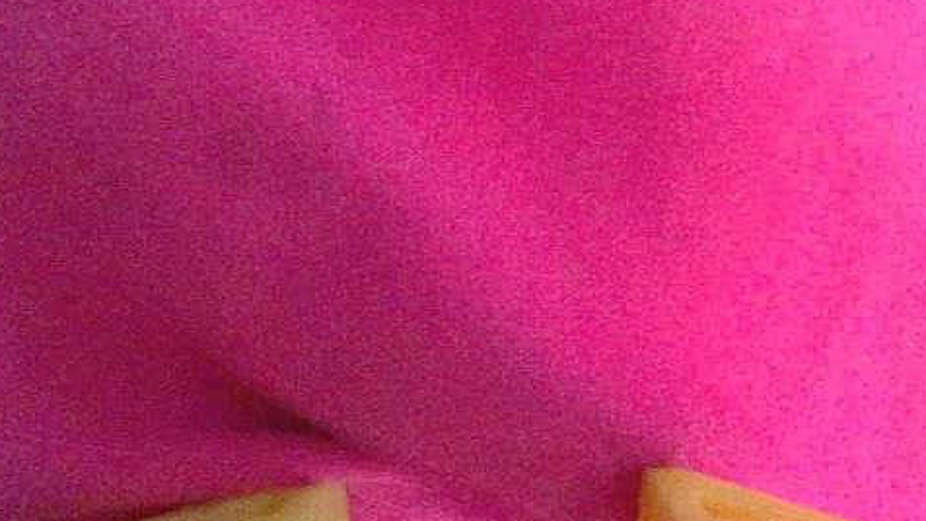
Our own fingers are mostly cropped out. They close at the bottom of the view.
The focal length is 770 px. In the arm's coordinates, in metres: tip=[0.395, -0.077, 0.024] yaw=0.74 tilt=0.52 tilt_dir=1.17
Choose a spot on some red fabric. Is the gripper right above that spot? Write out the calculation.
Red fabric: at (498, 137)
Going straight down, the gripper lands at: (491, 511)
Gap right in the image ≈ 0.000 m
Gap up in the image ≈ 0.046 m
Image right, in the arm's axes = (cos(yaw), sin(yaw)) = (cos(0.74), sin(0.74)) = (0.738, 0.674)
Image up, in the arm's axes = (-sin(yaw), cos(yaw)) = (-0.674, 0.738)
Move = gap right × image right + gap up × image up = 0.000 × (0.738, 0.674) + 0.046 × (-0.674, 0.738) = (-0.031, 0.034) m
Goal = tip + move = (0.395, -0.077) + (-0.031, 0.034) = (0.364, -0.043) m
Distance to move = √((-0.031)² + 0.034²) = 0.046 m
Lined up (within 0.02 m)? 0.046 ≥ 0.02, so no
